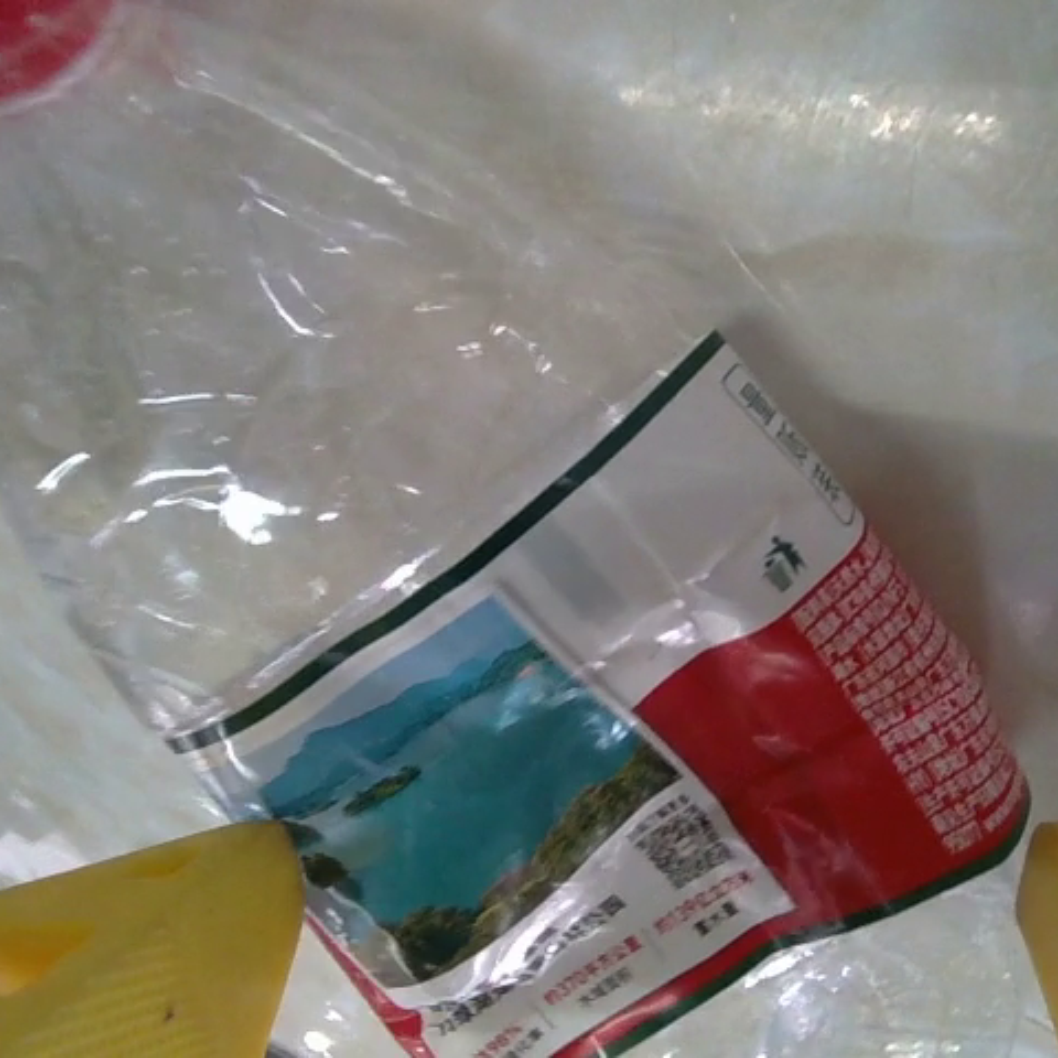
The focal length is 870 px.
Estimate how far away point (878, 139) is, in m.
0.086
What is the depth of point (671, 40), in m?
0.090
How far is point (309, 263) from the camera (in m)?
0.120
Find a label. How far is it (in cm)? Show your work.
Position in the image: (675, 737)
Opposite edges: (353, 980), (897, 567)
Size in pixels = √((897 − 353)² + (980 − 567)²) = 683 px
Physical size ≈ 7.7 cm
Depth = focal length × physical size / size in pixels = 870 × 7.7 / 683 = 9.8 cm
